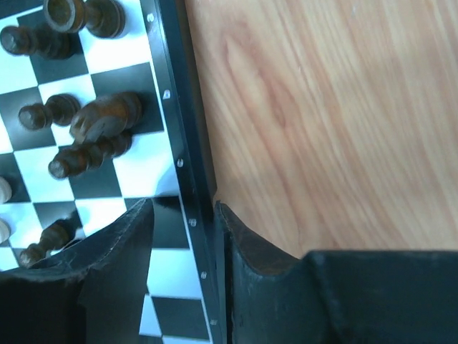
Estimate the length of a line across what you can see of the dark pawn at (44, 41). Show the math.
Actual size ≈ 2.8 cm
Edges: (0, 41), (69, 41)
Apparent size = 69 − 0 = 69 px
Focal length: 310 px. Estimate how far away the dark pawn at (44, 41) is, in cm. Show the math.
Distance = focal length × actual size / apparent size = 310 × 2.8 / 69 = 12.6 cm
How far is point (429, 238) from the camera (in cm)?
14.0
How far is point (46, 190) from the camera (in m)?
0.18
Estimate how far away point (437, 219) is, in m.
0.14
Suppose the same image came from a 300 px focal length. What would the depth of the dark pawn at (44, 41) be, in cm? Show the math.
Distance = focal length × actual size / apparent size = 300 × 2.8 / 69 = 12.2 cm
